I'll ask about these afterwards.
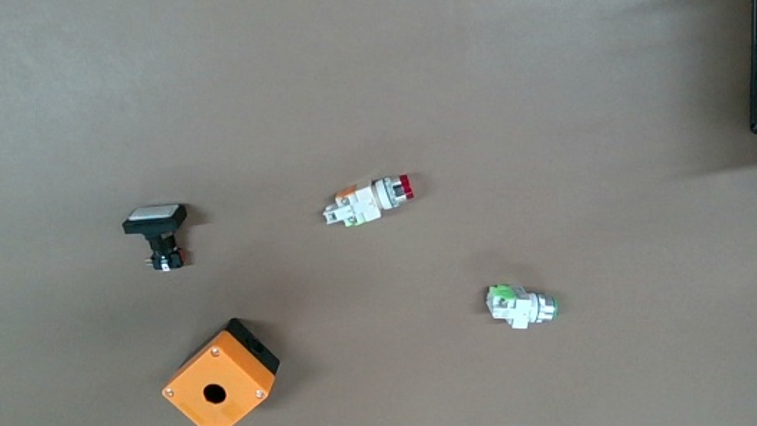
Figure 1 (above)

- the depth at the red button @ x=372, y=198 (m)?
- 0.500m.
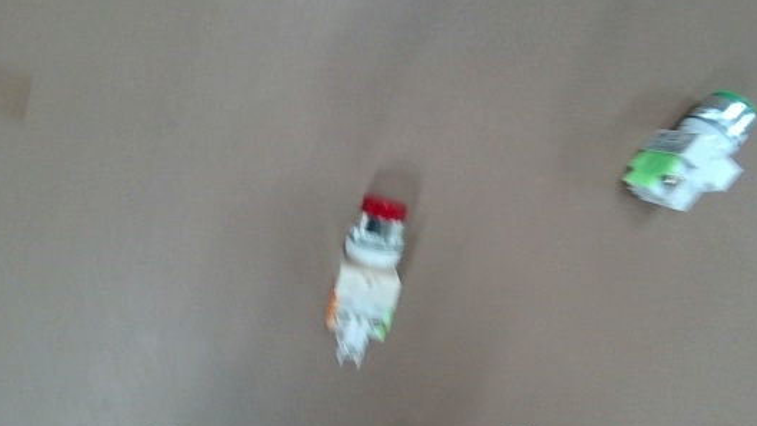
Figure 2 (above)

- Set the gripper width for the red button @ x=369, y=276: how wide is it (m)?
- 0.033m.
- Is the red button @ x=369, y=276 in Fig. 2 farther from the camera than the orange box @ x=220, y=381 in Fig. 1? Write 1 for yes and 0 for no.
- 0
